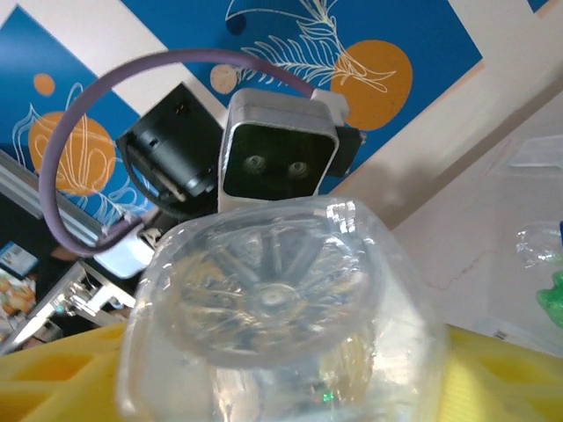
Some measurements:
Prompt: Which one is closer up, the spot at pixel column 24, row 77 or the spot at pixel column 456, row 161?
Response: The spot at pixel column 24, row 77 is the nearer one.

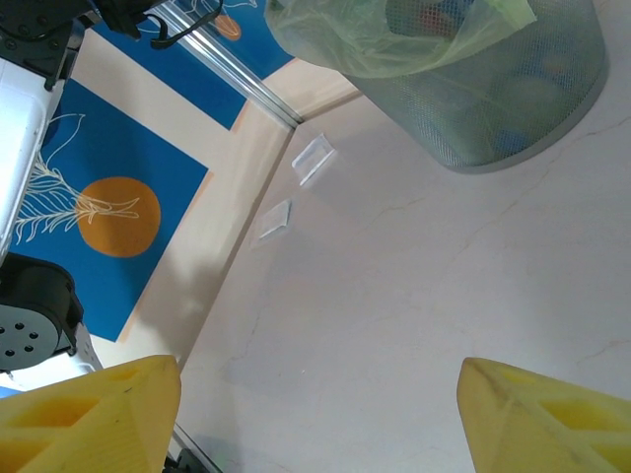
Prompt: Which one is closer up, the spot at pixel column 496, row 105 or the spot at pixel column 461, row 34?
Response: The spot at pixel column 461, row 34 is the nearer one.

